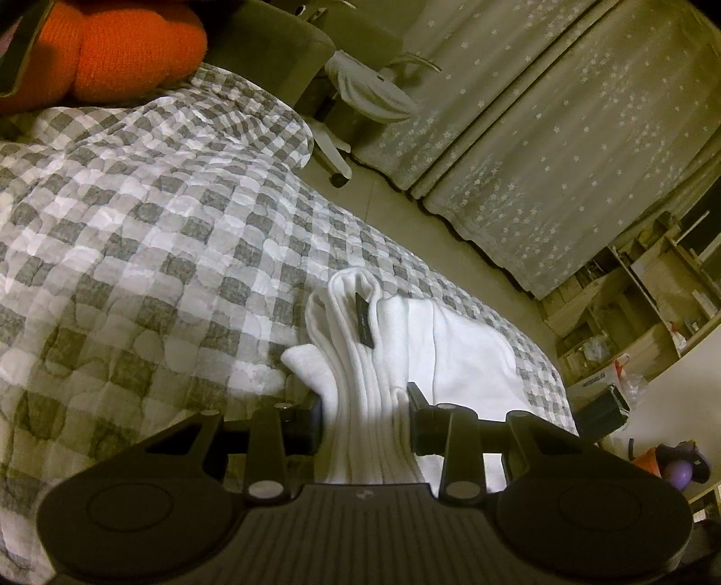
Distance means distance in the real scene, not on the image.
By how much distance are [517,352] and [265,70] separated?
1.707ft

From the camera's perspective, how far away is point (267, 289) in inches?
7.63

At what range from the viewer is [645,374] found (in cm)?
144.3

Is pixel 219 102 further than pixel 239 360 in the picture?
Yes

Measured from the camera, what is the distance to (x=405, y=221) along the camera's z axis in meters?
1.622

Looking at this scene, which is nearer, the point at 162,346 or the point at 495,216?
the point at 162,346

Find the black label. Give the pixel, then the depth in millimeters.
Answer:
(363, 325), 148 millimeters

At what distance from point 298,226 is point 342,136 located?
5.165ft

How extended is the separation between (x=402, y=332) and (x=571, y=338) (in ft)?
7.884

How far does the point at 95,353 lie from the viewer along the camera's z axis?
0.104 meters

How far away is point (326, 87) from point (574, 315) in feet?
6.942

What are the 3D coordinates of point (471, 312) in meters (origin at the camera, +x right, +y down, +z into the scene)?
(0.122, 0.001, 0.368)

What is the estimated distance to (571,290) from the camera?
2028 millimetres

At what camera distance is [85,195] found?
135mm

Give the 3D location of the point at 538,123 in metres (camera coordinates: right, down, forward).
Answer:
(0.947, -1.017, 1.419)

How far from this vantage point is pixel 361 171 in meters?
1.656

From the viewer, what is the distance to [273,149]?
1.382ft

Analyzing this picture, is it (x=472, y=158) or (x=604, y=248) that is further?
(x=604, y=248)
